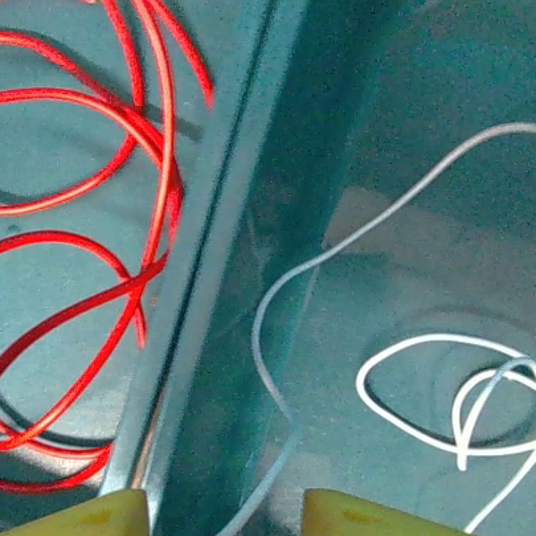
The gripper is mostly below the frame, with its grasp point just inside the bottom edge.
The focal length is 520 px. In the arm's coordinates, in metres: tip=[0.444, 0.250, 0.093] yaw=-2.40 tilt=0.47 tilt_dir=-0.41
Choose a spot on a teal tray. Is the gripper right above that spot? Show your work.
Teal tray: at (367, 89)
Spot straight below the gripper: (269, 427)
Offset right in the image ~ 0.029 m
Offset up in the image ~ 0.098 m
Image right, in the arm's axes = (cos(yaw), sin(yaw)) = (cos(-2.40), sin(-2.40)) = (-0.737, -0.675)
Image up, in the arm's axes = (-sin(yaw), cos(yaw)) = (0.675, -0.737)
Move = offset right * image right + offset up * image up = 0.029 * (-0.737, -0.675) + 0.098 * (0.675, -0.737) = (0.045, -0.092) m
Goal = tip + move = (0.444, 0.250) + (0.045, -0.092) = (0.489, 0.158) m
Length of the move = sqrt(0.045**2 + (-0.092)**2) = 0.102 m
Lined up (within 0.02 m)? 0.102 >= 0.02, so no
